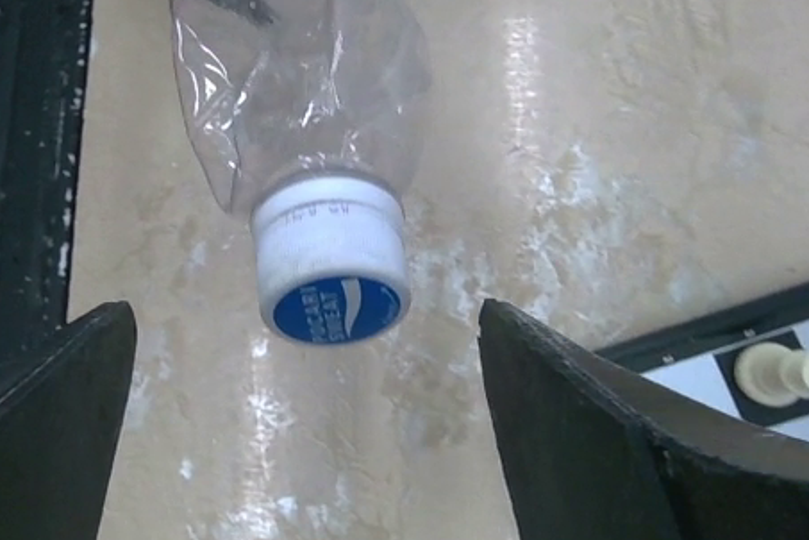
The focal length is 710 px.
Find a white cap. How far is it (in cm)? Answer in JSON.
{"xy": [327, 231], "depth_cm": 12.8}
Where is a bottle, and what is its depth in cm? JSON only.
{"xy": [300, 49], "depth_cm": 15.0}
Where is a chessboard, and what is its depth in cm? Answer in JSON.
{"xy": [688, 358], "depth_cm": 30.3}
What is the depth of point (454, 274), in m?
0.348
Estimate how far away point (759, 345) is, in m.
0.292
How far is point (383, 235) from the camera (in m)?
0.132
